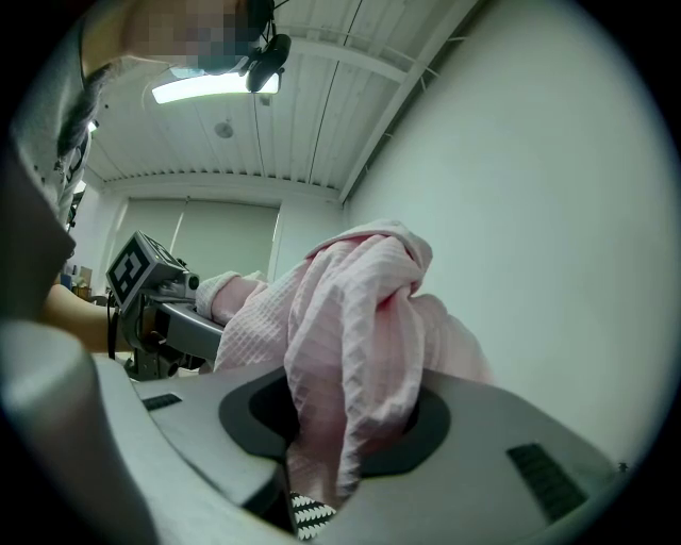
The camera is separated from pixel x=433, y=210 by 0.76 meters.
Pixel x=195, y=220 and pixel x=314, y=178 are 1.98 meters apart.
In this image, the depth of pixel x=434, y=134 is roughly 0.74 meters.
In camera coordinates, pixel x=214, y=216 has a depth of 2.03 meters.
